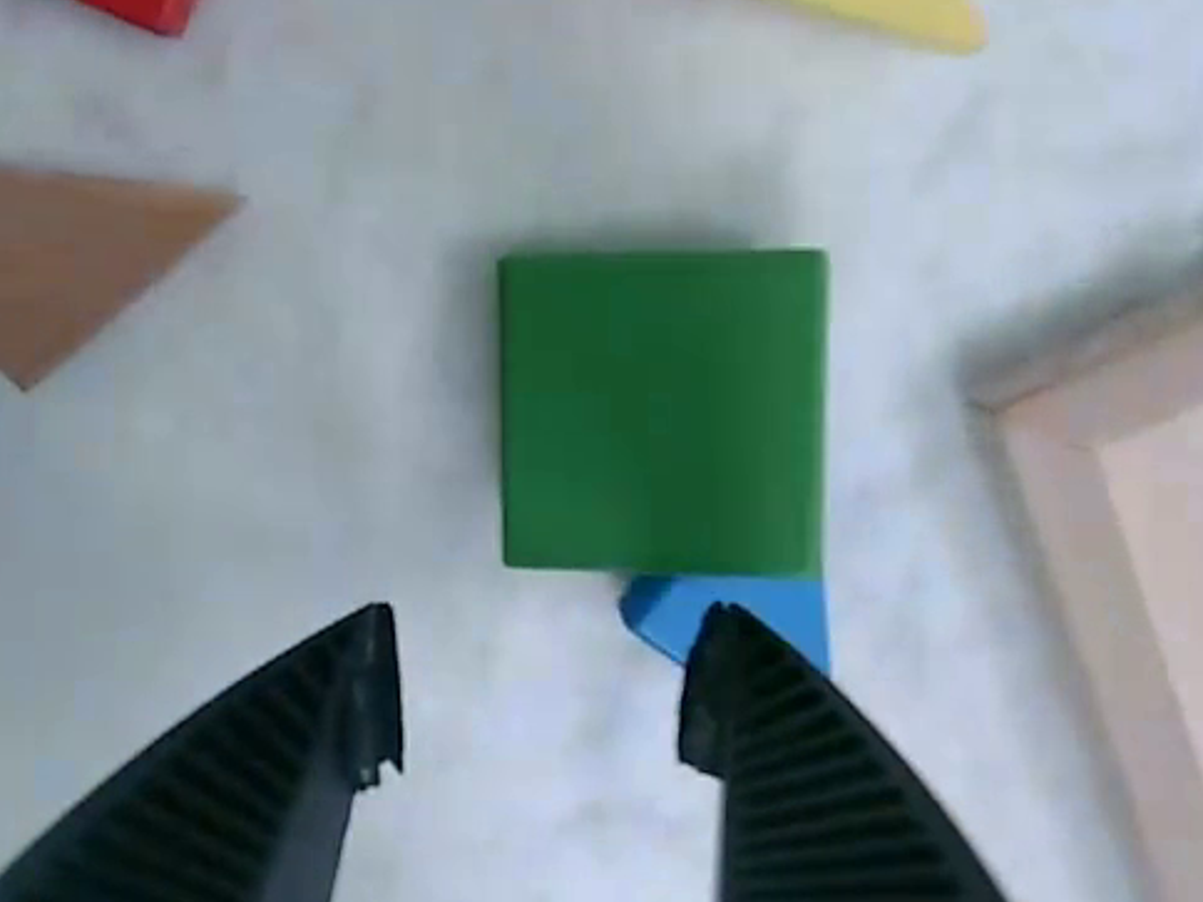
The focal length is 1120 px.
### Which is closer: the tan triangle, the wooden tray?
the tan triangle

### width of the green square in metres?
0.035 metres

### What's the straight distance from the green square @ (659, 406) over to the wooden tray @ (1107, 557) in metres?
0.069 metres

